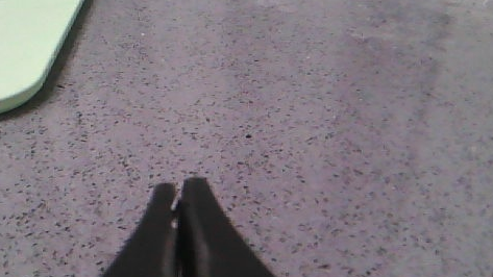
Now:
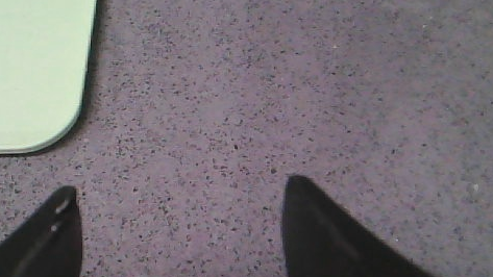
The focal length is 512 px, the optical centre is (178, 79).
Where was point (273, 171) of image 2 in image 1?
[248, 136]
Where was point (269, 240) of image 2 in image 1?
[245, 186]
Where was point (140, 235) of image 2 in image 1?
[93, 183]
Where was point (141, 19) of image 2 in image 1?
[115, 40]
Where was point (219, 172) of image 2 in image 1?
[189, 136]
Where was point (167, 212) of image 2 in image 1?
[127, 166]
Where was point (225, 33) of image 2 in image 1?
[199, 49]
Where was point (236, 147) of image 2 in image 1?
[207, 119]
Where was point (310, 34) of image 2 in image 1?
[283, 50]
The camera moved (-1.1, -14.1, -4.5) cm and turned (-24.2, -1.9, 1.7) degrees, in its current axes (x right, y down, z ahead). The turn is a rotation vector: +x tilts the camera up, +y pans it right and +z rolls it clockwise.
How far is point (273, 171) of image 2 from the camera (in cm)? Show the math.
In image 1: (248, 136)
Lens distortion: small
Without the rotation = (248, 136) rotated by (24.2, 1.9, -1.7) degrees = (268, -89)
Disparity in y = -89 - 171 = -260 px
Pixels from centre = -89 - 79 = -168 px
Depth = (focal length * move down - pixels from centre * move ahead) / disparity = (512 * (-14.1) - (-168) * (-4.5)) / (-260) = (-7219.2 - 756) / (-260) = -7975.2 / (-260) = 30.7 cm
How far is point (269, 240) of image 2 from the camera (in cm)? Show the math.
In image 1: (245, 186)
Lens distortion: small
Without the rotation = (245, 186) rotated by (24.2, 1.9, -1.7) degrees = (263, -36)
Disparity in y = -36 - 240 = -276 px
Pixels from centre = -36 - 79 = -115 px
Depth = (focal length * move down - pixels from centre * move ahead) / disparity = (512 * (-14.1) - (-115) * (-4.5)) / (-276) = (-7219.2 - 517.5) / (-276) = -7736.7 / (-276) = 28.0 cm
